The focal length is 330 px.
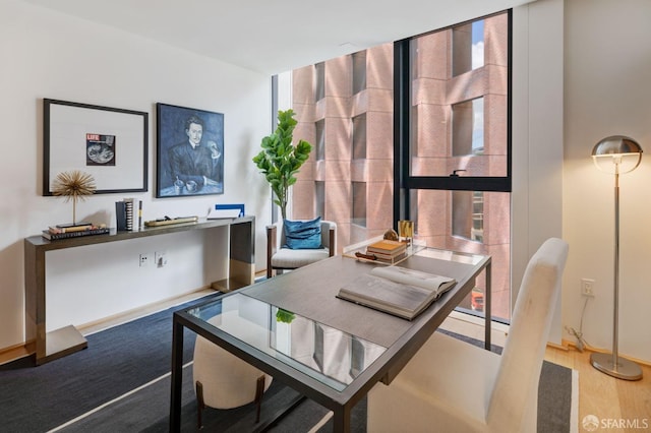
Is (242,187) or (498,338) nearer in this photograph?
(498,338)

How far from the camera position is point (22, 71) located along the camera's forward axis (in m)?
2.34

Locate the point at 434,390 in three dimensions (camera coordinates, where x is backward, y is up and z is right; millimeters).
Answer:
(-1219, -638, 400)

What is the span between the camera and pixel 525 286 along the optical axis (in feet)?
3.39

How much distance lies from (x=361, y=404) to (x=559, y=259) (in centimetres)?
129

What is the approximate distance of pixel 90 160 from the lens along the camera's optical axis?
2674 mm

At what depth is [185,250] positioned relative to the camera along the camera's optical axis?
11.3 feet

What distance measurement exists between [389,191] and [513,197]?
119cm

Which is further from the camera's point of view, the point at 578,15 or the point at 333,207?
the point at 333,207

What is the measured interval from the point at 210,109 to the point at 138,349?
2.38 m

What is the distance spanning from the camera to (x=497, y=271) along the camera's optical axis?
289cm

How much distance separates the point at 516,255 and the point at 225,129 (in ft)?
10.1

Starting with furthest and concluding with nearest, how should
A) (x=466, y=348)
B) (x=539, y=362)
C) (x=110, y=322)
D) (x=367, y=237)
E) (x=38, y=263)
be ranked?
1. (x=367, y=237)
2. (x=110, y=322)
3. (x=38, y=263)
4. (x=466, y=348)
5. (x=539, y=362)

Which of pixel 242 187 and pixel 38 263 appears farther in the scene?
pixel 242 187

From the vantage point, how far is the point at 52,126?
2461mm

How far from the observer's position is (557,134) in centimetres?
233

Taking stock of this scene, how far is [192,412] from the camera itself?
1.75 metres

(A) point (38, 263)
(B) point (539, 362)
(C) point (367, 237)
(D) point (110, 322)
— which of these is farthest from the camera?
(C) point (367, 237)

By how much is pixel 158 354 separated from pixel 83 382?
431 mm

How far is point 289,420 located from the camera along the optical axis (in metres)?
1.69

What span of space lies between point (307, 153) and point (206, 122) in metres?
1.12

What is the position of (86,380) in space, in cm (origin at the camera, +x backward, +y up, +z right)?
(-202, -100, -145)

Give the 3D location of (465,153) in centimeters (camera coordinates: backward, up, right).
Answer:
(-296, 55, 124)
